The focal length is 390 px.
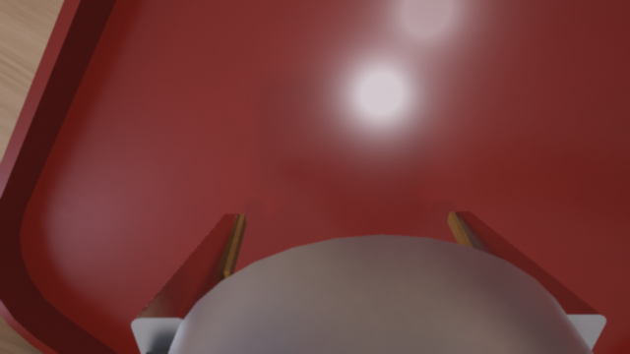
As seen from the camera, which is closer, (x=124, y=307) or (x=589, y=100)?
(x=589, y=100)

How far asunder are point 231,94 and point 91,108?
6.7cm

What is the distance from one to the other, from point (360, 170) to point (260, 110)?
48 mm

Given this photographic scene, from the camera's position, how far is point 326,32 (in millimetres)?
149

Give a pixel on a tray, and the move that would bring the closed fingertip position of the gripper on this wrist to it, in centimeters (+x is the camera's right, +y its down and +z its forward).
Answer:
(310, 145), offset (-1.3, -2.7, 2.6)

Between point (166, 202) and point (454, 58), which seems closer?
point (454, 58)

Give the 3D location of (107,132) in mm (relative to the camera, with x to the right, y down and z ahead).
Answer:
(-93, -20, 175)

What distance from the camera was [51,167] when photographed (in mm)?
185

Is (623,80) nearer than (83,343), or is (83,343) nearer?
(623,80)

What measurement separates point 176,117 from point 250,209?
0.05m

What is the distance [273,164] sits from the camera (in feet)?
0.54

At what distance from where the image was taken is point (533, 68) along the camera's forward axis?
0.14m

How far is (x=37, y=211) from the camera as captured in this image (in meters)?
0.19

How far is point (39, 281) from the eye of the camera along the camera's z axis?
204 millimetres

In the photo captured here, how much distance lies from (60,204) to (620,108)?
24.1cm

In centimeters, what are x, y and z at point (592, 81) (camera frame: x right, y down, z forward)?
(9.8, -3.4, 13.8)

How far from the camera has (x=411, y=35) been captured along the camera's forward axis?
14.4 centimetres

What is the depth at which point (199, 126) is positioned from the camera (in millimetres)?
167
